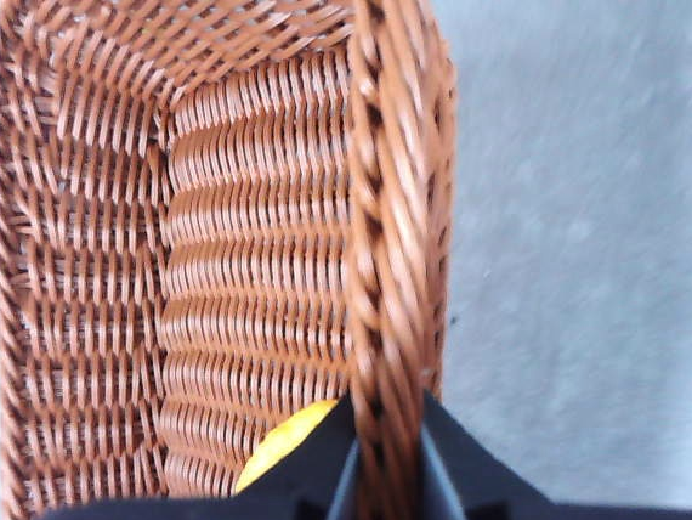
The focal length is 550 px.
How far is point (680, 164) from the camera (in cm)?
29.1
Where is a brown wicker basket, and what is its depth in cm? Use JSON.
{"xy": [223, 170], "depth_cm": 23.4}
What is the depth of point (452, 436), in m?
0.10
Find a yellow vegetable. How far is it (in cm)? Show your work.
Pixel: (291, 431)
Edge pixels: (242, 473), (331, 399)
Size in pixels = √((331 - 242)² + (473 - 399)²) = 116 px
Physical size ≈ 3.6 cm
Depth = focal length × physical size / size in pixels = 550 × 3.6 / 116 = 17.1 cm
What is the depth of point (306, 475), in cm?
8.6
